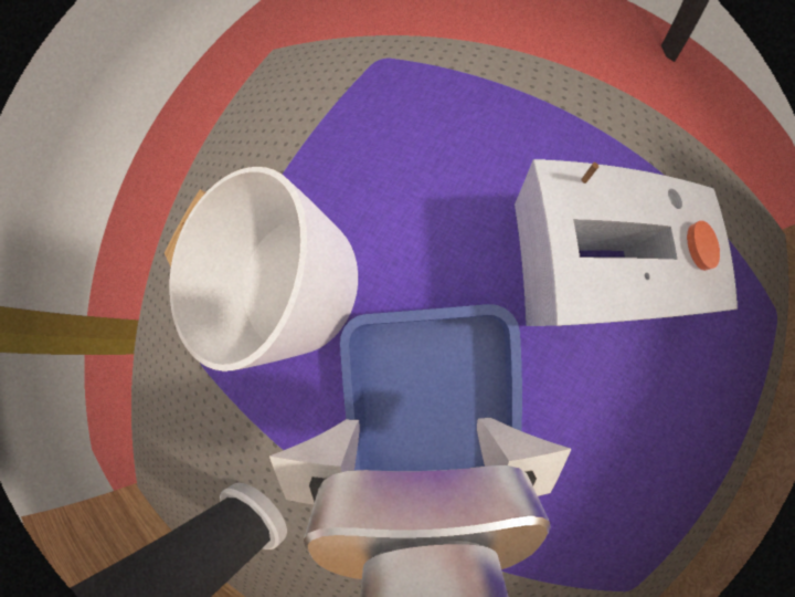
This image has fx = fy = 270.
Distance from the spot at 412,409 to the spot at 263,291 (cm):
16.9 cm
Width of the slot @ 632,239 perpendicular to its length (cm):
2.2 cm
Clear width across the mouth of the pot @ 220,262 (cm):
12.8 cm
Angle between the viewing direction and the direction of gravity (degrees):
14°
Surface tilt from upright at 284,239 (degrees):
90°
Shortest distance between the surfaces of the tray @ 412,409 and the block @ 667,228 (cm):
1.2 cm
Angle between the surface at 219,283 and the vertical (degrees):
3°
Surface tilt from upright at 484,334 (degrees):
90°
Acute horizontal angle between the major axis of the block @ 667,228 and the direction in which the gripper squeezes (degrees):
1°
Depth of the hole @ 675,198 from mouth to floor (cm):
0.6 cm
